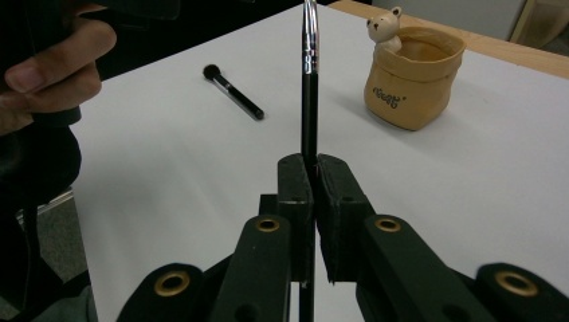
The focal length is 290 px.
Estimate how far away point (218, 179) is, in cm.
28.7
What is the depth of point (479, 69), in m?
0.359
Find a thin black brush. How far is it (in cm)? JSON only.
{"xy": [309, 101], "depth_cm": 8.8}
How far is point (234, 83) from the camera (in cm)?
41.2
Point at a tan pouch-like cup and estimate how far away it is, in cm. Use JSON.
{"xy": [414, 75], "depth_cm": 25.7}
